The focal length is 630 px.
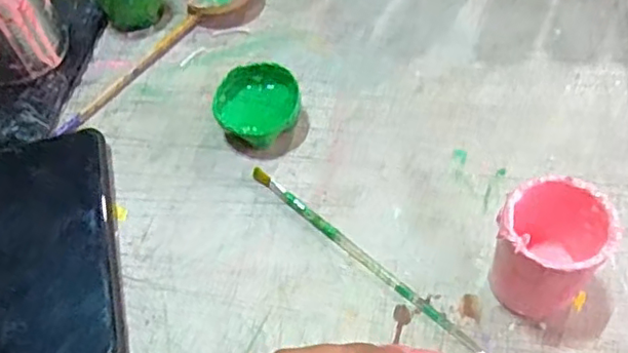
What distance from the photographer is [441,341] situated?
325mm

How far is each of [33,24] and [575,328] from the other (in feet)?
1.254

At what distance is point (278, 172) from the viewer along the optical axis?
1.287 feet

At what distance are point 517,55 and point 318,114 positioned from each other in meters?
0.145

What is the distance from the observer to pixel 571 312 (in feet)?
1.077

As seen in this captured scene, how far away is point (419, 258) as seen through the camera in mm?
353

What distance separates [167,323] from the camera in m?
0.344

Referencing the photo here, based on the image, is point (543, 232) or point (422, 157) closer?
point (543, 232)

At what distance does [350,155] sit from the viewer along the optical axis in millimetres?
400

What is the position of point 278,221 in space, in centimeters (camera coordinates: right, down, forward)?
(-2.1, 2.7, 37.4)

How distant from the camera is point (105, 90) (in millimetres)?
448

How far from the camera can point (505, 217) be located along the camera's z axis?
29.4 cm

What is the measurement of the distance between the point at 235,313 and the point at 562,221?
178 millimetres

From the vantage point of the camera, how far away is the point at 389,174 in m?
0.390

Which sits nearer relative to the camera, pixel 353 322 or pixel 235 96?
pixel 353 322

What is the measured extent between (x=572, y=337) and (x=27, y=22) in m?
0.383

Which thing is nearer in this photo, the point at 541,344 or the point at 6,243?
the point at 541,344

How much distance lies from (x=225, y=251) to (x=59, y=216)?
0.328 feet

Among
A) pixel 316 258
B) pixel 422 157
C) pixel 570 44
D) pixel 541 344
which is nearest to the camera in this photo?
pixel 541 344

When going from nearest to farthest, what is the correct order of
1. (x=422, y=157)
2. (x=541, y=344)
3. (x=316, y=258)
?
(x=541, y=344) < (x=316, y=258) < (x=422, y=157)

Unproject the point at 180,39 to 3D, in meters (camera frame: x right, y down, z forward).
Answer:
(-0.100, -0.102, 0.476)

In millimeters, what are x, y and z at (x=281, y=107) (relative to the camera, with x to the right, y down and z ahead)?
(-20, -43, 398)

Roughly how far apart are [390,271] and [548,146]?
134 millimetres
